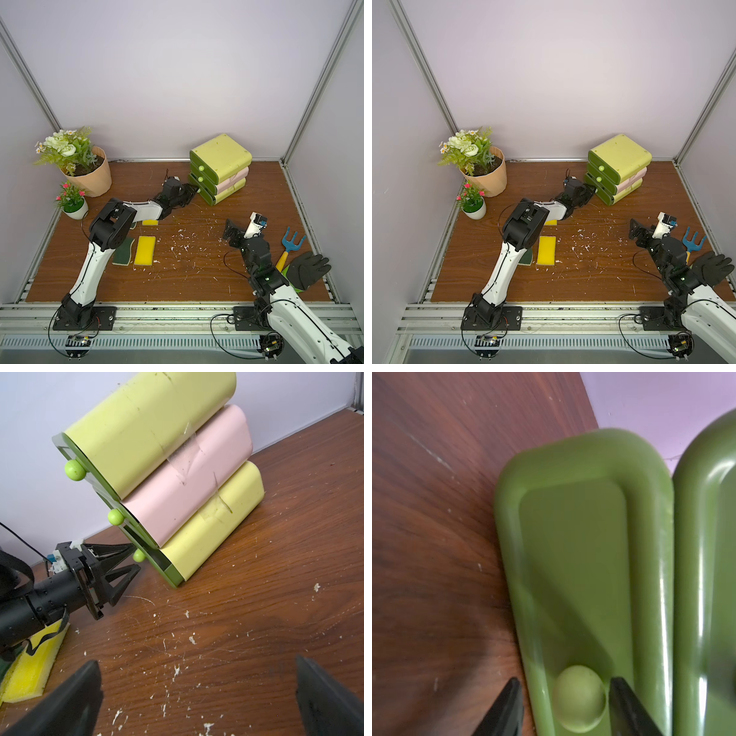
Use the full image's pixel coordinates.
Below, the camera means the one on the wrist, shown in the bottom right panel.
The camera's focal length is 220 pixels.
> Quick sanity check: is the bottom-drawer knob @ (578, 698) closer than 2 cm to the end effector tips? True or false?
True
